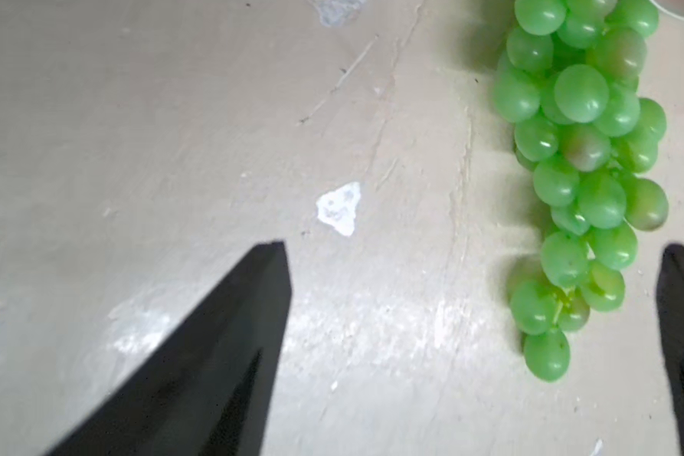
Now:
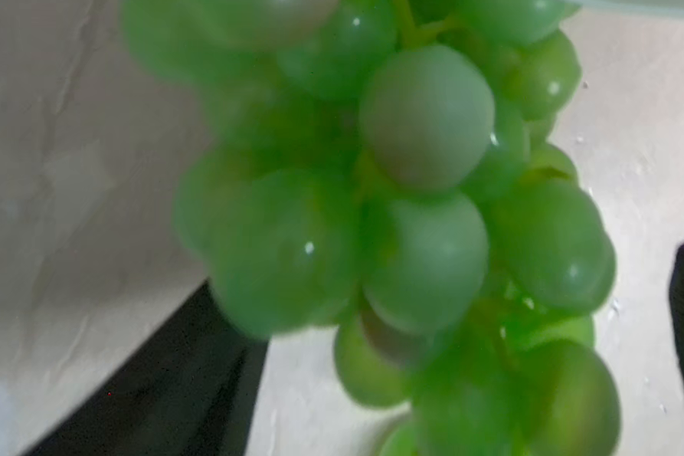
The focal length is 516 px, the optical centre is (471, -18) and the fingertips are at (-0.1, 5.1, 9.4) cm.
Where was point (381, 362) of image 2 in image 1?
[563, 175]
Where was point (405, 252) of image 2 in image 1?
[620, 102]
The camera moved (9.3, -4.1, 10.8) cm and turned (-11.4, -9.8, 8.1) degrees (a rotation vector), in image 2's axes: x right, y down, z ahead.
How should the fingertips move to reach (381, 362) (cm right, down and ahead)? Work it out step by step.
Same point in image 1: (563, 175)
Lens distortion: small
With the camera's turn undone = (563, 175) rotated by (11.4, 9.8, -8.1) degrees = (670, 51)
Shift in y = 51 - 362 = -311 px
Pixels from centre = 51 - (-18) = 69 px
Depth = (focal length * move down - pixels from centre * move ahead) / shift = (516 * (-4.1) - 69 * 10.8) / (-311) = (-2115.6 - 745.2) / (-311) = -2860.8 / (-311) = 9.2 cm
Right of the camera ≈ -1.6 cm
Down from the camera ≈ 6.4 cm
From the fingertips = (right, down, depth) - fingertips = (-1.6, 6.4, 9.2) - (-0.1, 5.1, 9.4) = (-1.5, 1.3, -0.2) cm
Between the fingers? maybe
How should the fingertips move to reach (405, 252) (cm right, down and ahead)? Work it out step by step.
Same point in image 1: (620, 102)
Lens distortion: small
With the camera's turn undone = (620, 102) rotated by (11.4, 9.8, -8.1) degrees = (726, -28)
Shift in x = 726 - 405 = 321 px
Pixels from centre = 726 - 471 = 255 px
Depth = (focal length * move right - pixels from centre * move ahead) / shift = (516 * 9.3 - 255 * 10.8) / 321 = (4798.8 - 2754) / 321 = 2044.8 / 321 = 6.4 cm
Right of the camera ≈ -0.8 cm
Down from the camera ≈ 3.1 cm
From the fingertips = (right, down, depth) - fingertips = (-0.8, 3.1, 6.4) - (-0.1, 5.1, 9.4) = (-0.7, -2.0, -3.0) cm
Between the fingers? no
